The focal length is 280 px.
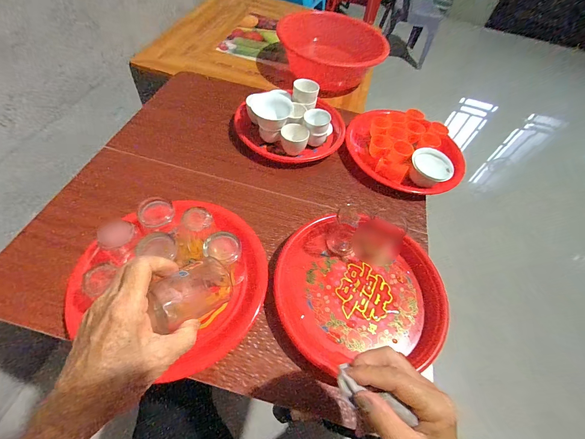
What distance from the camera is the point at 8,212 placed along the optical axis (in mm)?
588

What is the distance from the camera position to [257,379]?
359 mm

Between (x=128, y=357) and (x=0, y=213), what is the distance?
630mm

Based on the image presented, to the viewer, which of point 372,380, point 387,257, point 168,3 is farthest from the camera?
point 168,3

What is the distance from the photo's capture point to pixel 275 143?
570 mm

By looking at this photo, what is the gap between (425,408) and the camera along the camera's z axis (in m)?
0.220

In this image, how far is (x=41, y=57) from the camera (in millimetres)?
571

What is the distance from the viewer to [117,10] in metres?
0.685

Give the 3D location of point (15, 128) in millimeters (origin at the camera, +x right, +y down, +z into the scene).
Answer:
(-565, -185, 562)

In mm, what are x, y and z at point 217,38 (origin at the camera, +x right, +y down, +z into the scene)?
(-252, -609, 929)

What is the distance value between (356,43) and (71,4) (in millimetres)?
675

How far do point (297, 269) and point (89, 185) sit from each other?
391mm

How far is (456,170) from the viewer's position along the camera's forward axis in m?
0.557

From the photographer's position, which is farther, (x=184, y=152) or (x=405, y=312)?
(x=184, y=152)

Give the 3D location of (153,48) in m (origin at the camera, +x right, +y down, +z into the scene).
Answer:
(-0.413, -0.509, 0.820)

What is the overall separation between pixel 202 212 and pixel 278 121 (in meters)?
0.266

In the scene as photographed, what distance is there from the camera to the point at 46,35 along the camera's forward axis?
22.28 inches

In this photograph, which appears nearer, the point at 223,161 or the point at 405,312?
the point at 405,312

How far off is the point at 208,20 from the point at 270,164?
748 millimetres

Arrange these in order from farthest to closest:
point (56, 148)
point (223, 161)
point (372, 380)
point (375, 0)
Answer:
point (375, 0) → point (56, 148) → point (223, 161) → point (372, 380)

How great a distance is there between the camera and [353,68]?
781mm

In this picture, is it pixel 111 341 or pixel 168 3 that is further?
pixel 168 3

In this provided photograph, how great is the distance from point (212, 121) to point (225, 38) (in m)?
0.484
